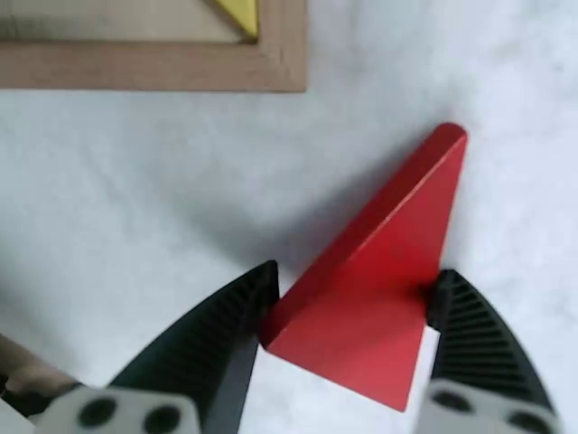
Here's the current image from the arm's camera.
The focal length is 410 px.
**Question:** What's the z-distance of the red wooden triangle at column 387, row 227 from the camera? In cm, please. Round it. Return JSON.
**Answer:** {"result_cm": 10}

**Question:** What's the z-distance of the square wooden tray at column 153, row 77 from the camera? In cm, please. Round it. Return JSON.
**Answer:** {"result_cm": 9}

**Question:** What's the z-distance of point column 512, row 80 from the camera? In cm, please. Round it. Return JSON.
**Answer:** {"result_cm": 9}

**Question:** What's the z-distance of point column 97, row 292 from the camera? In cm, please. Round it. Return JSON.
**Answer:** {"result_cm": 13}

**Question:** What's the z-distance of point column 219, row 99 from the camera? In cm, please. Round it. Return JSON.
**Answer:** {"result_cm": 10}

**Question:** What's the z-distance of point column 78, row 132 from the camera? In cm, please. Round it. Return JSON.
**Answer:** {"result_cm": 10}

